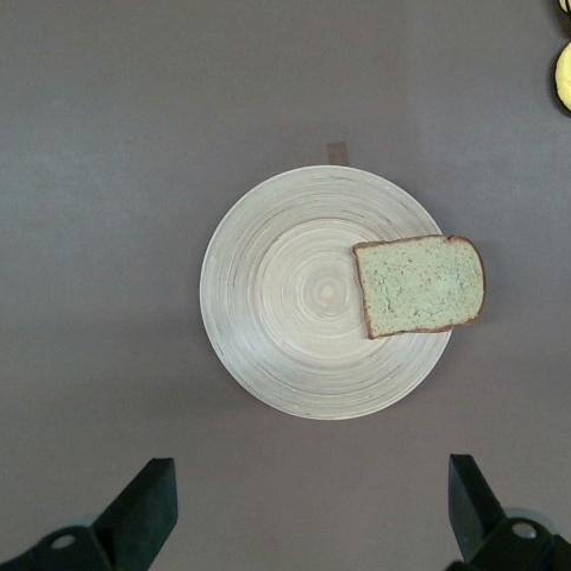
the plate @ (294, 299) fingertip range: 41.5 centimeters.
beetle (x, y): Not in frame.
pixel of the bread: (420, 287)
